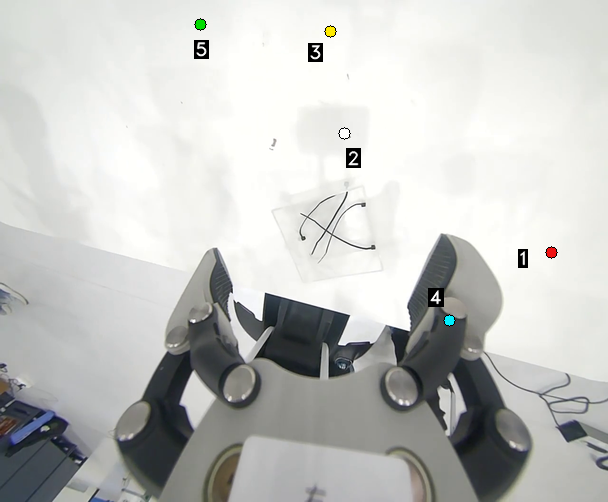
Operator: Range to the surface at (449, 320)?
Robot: About 73 mm from the camera.
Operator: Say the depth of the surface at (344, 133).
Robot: The camera is 203 mm from the surface at (344, 133).
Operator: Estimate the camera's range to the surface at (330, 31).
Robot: Close to 171 mm.
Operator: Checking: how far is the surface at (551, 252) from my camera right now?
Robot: The depth is 222 mm.
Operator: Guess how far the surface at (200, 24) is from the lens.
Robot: Depth: 183 mm.
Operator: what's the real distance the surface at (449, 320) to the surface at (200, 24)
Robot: Roughly 281 mm in a straight line.
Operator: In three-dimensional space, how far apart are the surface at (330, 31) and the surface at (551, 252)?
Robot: Straight line: 300 mm.
